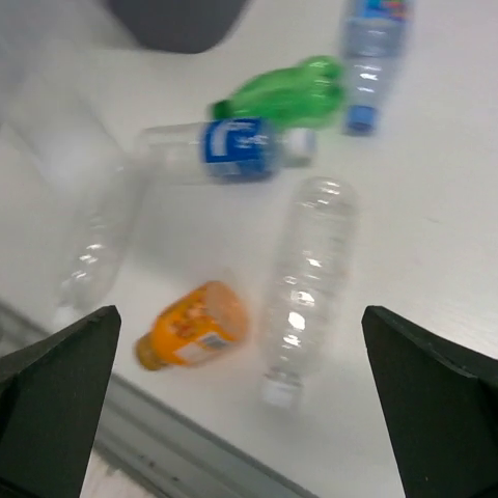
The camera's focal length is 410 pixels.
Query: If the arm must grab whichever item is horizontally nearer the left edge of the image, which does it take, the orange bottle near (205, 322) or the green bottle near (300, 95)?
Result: The orange bottle
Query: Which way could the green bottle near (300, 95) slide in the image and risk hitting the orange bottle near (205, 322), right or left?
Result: Left
